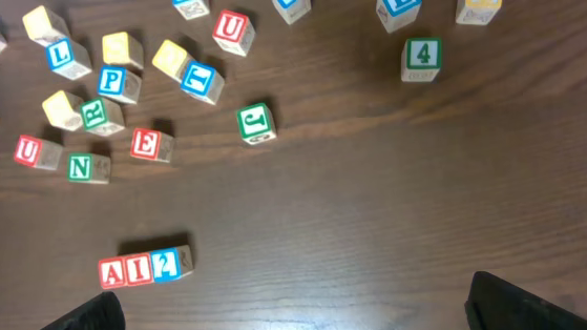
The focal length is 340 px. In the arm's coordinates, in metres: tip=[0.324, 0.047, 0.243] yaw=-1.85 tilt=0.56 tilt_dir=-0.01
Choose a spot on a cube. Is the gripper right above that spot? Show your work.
Cube: pixel (46, 26)
Going straight down, the gripper lands at: (327, 250)
Gap right in the picture ≈ -0.310 m
Gap up in the picture ≈ 0.245 m
Picture right, in the arm's axes = (cos(yaw), sin(yaw)) = (cos(-1.85), sin(-1.85)) = (-0.276, -0.961)
Picture up, in the arm's axes = (-sin(yaw), cos(yaw)) = (0.961, -0.276)
Move = gap right × picture right + gap up × picture up = -0.310 × (-0.276, -0.961) + 0.245 × (0.961, -0.276) = (0.321, 0.230) m
New position = tip + move = (0.324, 0.047) + (0.321, 0.230) = (0.645, 0.277) m
Distance to move = √(0.321² + 0.230²) = 0.395 m
Lined up (within 0.02 m)? 0.395 ≥ 0.02, so no
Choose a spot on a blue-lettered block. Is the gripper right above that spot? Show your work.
Blue-lettered block: pixel (202, 84)
Going straight down, the gripper lands at: (327, 250)
Gap right in the picture ≈ -0.122 m
Gap up in the picture ≈ 0.165 m
Picture right, in the arm's axes = (cos(yaw), sin(yaw)) = (cos(-1.85), sin(-1.85)) = (-0.276, -0.961)
Picture up, in the arm's axes = (-sin(yaw), cos(yaw)) = (0.961, -0.276)
Move = gap right × picture right + gap up × picture up = -0.122 × (-0.276, -0.961) + 0.165 × (0.961, -0.276) = (0.192, 0.072) m
New position = tip + move = (0.324, 0.047) + (0.192, 0.072) = (0.516, 0.119) m
Distance to move = √(0.192² + 0.072²) = 0.205 m
Lined up (within 0.02 m)? 0.205 ≥ 0.02, so no
